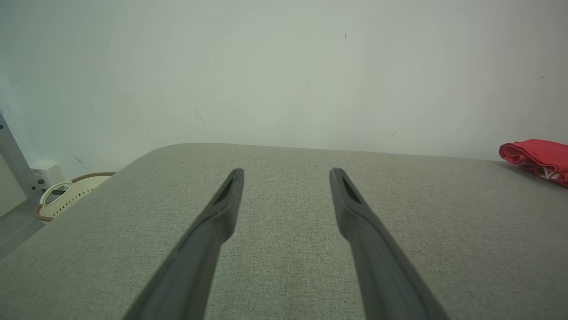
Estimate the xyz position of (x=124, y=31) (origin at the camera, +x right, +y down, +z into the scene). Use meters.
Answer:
(-0.400, -0.312, 0.536)

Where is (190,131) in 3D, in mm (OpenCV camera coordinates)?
(-264, -64, 631)

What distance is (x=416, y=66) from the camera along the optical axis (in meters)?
0.54

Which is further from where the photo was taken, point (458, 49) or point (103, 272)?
point (458, 49)

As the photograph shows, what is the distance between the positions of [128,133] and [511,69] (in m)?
1.07

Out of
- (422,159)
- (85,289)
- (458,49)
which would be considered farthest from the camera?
(458,49)

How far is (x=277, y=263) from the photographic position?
0.681 feet

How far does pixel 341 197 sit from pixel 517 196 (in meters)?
0.41

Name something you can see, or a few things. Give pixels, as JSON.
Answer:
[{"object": "red garment", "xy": [538, 156]}]

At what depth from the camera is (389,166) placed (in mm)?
386

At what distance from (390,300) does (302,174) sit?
0.29 meters

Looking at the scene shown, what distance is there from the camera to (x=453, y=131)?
59.4cm

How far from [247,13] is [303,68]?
0.19 metres

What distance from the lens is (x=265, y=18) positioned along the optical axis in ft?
1.69

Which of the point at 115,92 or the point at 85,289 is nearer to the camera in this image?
the point at 85,289

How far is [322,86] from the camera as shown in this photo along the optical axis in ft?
1.86

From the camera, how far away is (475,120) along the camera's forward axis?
57.8cm

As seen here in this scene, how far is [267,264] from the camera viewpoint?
20.7 cm
